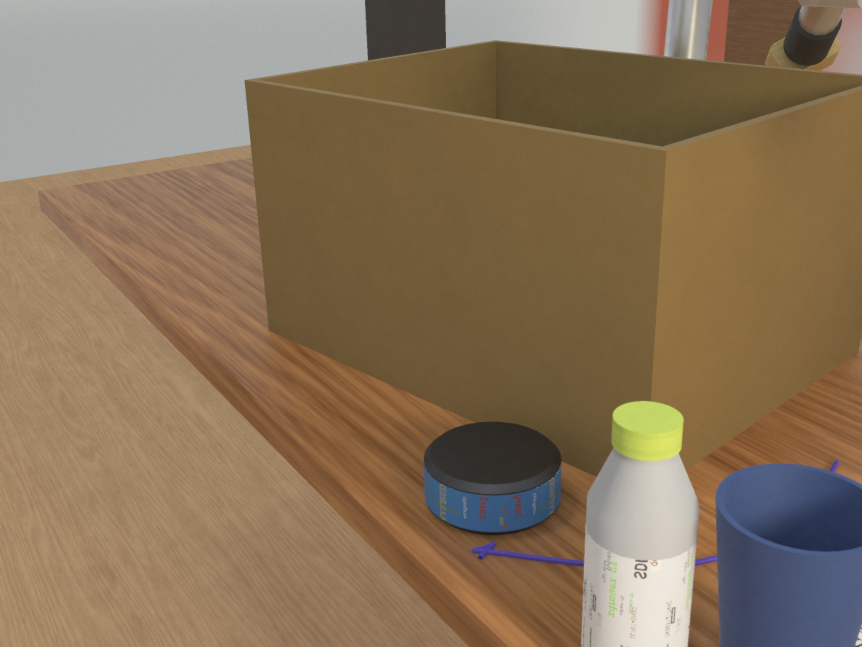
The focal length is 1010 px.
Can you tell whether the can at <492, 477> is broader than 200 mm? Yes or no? No.
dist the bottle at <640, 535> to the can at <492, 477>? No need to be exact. 170 mm.
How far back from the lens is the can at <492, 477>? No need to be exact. 591 mm.
